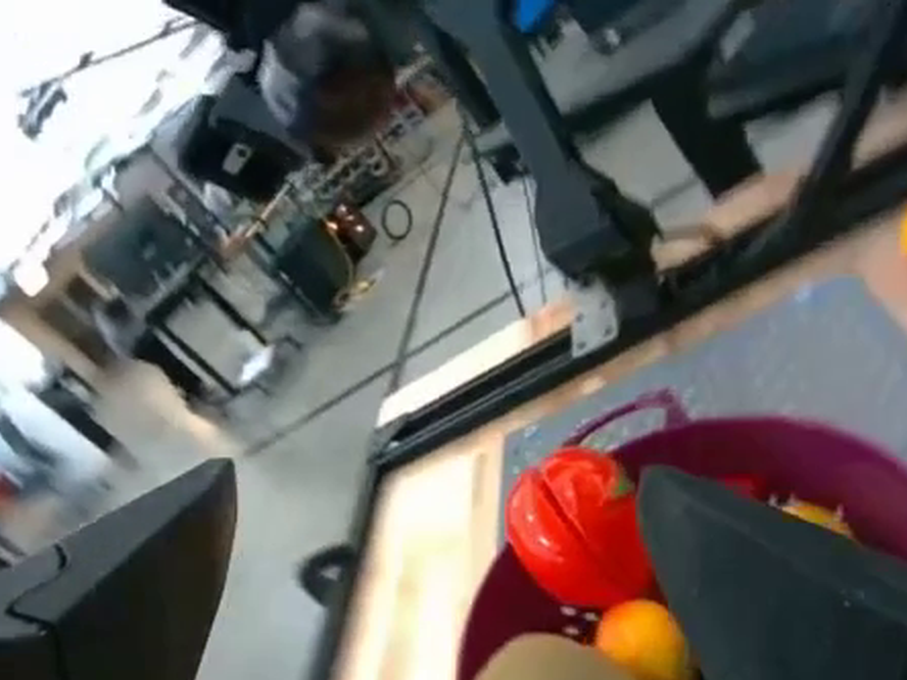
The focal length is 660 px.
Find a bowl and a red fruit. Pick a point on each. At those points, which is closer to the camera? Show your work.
Bowl: pixel (865, 491), depth: about 19.6 cm
Red fruit: pixel (568, 519), depth: about 21.8 cm
Comparison: 19.6 < 21.8
Closer: bowl
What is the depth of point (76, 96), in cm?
435.7
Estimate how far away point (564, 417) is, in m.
0.420
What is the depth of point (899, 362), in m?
0.284
